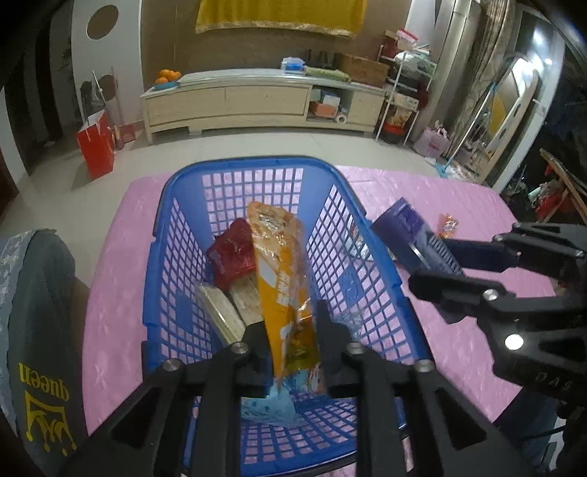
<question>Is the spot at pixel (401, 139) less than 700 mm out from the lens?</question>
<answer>No.</answer>
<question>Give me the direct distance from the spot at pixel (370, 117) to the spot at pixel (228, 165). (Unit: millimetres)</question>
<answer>Approx. 1685 mm.</answer>
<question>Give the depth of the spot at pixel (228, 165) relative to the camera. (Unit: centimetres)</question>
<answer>Approx. 21.1 cm.</answer>
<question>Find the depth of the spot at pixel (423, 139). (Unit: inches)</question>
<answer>Approx. 59.7 in.</answer>
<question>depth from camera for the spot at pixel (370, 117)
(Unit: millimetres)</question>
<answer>Approx. 1474 mm.</answer>
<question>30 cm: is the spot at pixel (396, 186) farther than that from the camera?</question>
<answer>Yes.</answer>
